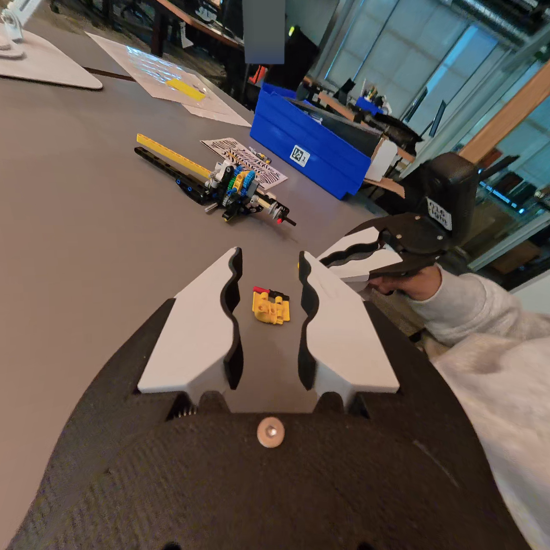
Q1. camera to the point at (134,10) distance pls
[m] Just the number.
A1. 3.75

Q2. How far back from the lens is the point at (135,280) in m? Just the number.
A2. 0.19

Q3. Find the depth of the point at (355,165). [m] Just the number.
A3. 0.48

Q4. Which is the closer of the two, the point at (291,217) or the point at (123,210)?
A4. point at (123,210)

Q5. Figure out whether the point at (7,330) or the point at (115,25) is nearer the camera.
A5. point at (7,330)

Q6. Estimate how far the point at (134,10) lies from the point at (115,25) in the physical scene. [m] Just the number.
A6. 1.08

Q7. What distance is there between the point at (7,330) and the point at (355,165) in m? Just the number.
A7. 0.54

